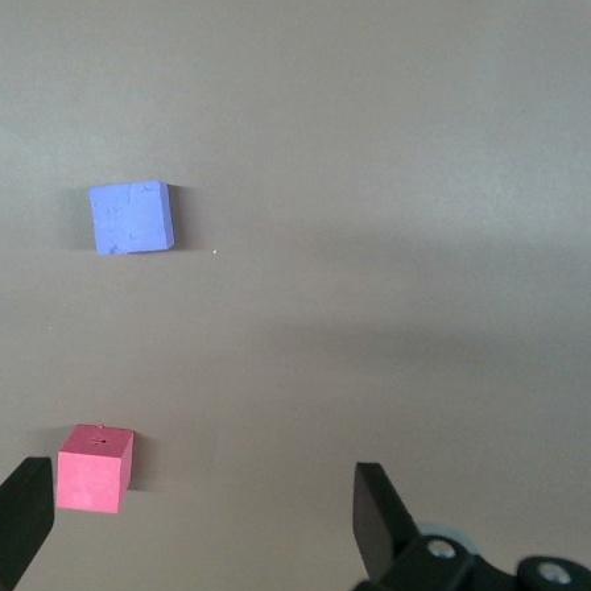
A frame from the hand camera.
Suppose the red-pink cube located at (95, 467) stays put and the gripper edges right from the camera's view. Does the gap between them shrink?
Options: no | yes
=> no
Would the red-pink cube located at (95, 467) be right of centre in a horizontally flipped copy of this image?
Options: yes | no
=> yes
